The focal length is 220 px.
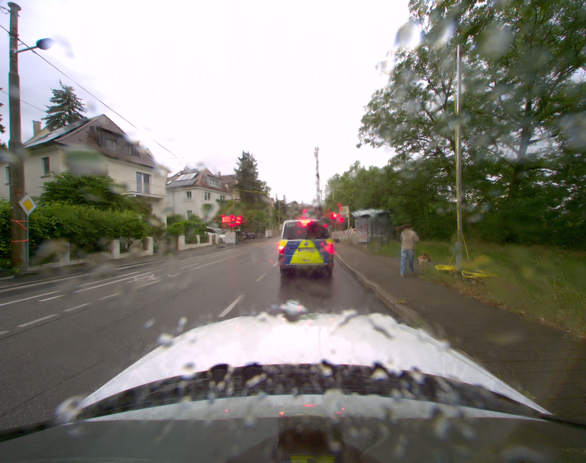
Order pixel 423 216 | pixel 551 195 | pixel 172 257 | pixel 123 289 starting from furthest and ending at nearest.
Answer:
pixel 423 216, pixel 172 257, pixel 551 195, pixel 123 289

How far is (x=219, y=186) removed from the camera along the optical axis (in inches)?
1552

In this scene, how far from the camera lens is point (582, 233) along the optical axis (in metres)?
9.36

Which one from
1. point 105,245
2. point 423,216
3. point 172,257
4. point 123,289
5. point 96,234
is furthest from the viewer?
point 423,216

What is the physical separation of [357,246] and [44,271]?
16.6m

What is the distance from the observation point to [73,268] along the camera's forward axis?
29.9 feet

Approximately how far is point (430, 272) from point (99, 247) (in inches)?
588

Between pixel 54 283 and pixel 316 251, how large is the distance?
8191 millimetres

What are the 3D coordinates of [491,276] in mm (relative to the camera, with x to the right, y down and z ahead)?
(3813, 899, 4297)

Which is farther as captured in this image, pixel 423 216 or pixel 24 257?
pixel 423 216

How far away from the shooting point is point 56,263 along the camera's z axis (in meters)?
9.05

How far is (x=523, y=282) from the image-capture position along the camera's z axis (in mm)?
4156

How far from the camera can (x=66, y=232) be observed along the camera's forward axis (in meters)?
9.40

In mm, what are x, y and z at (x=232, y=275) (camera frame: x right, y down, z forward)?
(-2311, 1580, 7843)

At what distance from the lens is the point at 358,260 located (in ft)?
33.5

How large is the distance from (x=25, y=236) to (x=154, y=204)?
1660 centimetres

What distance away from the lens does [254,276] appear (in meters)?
7.61

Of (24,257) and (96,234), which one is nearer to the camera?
(24,257)

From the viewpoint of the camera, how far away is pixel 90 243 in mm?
10683

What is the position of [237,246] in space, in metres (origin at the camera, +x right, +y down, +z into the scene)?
(-6.12, 1.64, 22.60)

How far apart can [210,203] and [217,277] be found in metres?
32.6

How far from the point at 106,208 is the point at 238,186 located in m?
30.7

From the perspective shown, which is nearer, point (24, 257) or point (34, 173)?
point (24, 257)
